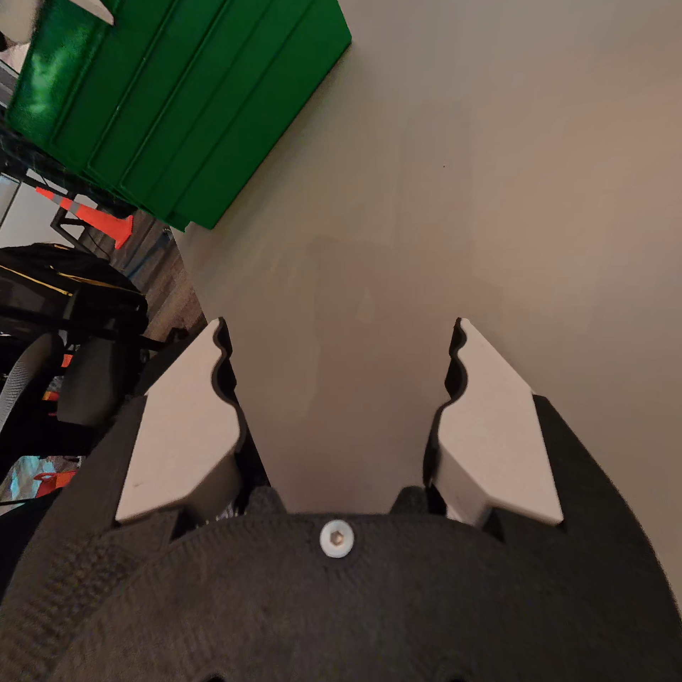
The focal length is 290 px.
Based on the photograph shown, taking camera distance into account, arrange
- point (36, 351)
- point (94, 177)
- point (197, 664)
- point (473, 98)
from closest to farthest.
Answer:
point (197, 664) → point (473, 98) → point (94, 177) → point (36, 351)

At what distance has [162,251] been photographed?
7.709 ft

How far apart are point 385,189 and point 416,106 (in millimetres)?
73

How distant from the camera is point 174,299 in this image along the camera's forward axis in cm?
197.5

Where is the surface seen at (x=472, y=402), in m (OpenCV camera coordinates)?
(0.038, 0.018, 0.082)

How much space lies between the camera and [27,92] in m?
0.230

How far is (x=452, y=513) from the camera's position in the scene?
72 mm

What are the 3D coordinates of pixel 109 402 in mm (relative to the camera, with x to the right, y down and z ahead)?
(-814, 216, 1007)

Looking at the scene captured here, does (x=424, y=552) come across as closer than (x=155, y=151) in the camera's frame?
Yes

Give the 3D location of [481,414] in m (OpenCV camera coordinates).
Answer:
(0.038, 0.020, 0.079)

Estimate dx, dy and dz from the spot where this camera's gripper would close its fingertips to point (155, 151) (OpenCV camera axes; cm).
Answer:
(-18.8, -17.6, 13.5)

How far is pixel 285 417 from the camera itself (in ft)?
0.716

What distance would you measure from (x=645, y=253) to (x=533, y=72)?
139 mm

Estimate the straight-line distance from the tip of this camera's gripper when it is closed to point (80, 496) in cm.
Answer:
11.8

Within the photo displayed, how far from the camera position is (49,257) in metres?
1.121

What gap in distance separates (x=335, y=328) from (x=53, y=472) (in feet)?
10.975

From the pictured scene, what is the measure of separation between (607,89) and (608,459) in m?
0.186

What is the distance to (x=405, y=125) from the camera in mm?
228

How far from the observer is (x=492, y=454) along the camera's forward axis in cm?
6.8

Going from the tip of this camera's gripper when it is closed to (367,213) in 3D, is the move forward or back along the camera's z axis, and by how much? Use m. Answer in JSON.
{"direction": "forward", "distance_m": 0.074}

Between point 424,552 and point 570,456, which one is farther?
point 570,456

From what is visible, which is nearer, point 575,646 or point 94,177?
point 575,646

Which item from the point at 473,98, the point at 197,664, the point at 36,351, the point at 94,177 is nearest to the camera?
the point at 197,664

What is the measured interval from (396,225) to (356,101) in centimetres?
16.3

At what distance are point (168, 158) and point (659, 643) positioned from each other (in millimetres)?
413

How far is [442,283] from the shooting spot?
175 mm

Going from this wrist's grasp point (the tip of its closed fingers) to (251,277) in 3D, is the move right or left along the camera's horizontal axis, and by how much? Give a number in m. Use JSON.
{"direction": "left", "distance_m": 0.093}
